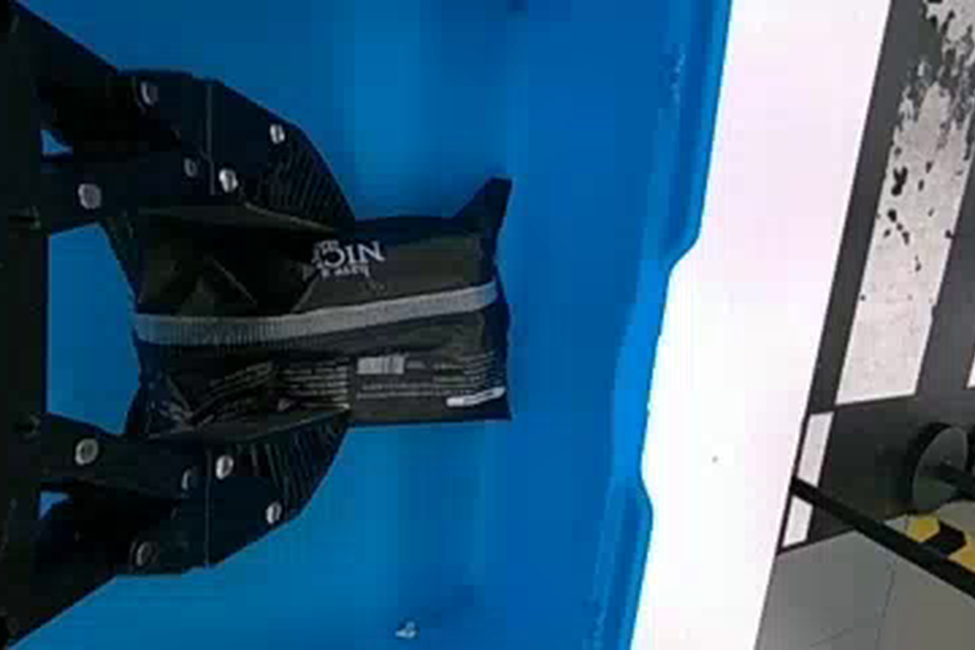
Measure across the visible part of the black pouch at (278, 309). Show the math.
Physical size ~ 10.9 cm
Opposite edges: (137, 316), (505, 299)
Size in pixels = sqrt((505 - 137)**2 + (316 - 299)**2) = 368 px
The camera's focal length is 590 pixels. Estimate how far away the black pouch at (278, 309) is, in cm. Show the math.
Depth = focal length * physical size / size in pixels = 590 * 10.9 / 368 = 17.5 cm
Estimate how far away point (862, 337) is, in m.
1.663
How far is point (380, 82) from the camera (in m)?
0.197
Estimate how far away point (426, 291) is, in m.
0.191
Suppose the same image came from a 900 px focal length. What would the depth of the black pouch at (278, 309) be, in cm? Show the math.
Depth = focal length * physical size / size in pixels = 900 * 10.9 / 368 = 26.7 cm
